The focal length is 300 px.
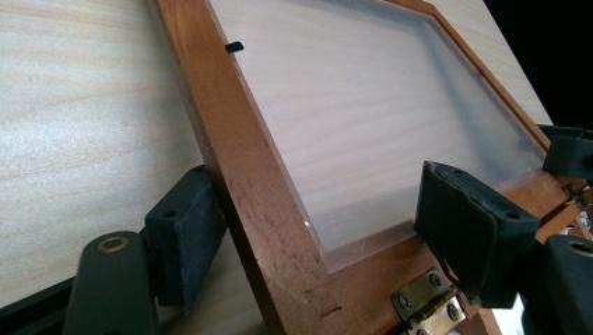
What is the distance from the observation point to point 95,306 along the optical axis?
0.159 feet

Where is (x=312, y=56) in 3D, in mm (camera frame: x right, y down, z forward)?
(9, -66, 179)

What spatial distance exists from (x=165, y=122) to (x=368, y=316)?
0.095 m

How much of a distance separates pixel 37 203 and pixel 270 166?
68 mm

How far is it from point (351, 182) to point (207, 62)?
97 mm

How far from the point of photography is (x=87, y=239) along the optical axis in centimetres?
8.8

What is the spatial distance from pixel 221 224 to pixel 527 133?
268 millimetres

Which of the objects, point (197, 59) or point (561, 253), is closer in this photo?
point (561, 253)

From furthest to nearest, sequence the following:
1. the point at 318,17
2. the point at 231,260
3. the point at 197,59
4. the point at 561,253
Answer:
the point at 318,17, the point at 231,260, the point at 197,59, the point at 561,253

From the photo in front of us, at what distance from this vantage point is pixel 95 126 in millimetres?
101

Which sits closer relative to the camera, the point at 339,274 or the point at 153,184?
the point at 339,274

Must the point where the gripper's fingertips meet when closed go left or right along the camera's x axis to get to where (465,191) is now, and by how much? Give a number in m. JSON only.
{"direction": "right", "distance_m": 0.034}

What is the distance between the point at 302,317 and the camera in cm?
6.4

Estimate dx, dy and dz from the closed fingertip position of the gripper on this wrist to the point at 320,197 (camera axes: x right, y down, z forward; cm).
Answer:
(0.2, 0.6, 2.8)

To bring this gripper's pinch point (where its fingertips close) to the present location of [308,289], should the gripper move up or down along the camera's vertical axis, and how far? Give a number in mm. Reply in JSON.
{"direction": "down", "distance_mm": 20}

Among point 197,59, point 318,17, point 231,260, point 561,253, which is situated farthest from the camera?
point 318,17

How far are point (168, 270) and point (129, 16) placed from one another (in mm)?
110

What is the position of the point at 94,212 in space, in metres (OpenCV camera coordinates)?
(-0.061, 0.014, 0.091)

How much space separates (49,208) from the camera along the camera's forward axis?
0.086m

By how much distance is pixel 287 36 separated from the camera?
0.568ft

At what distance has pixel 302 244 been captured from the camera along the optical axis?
73mm

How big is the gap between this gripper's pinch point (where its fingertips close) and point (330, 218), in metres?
0.032

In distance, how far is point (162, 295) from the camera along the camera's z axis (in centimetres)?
6.8

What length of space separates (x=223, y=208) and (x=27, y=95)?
2.94 inches

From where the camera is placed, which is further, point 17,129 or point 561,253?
point 17,129

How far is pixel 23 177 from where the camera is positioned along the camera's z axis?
0.085 metres

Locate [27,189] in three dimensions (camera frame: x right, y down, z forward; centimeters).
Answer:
(-7.6, 0.6, 8.5)
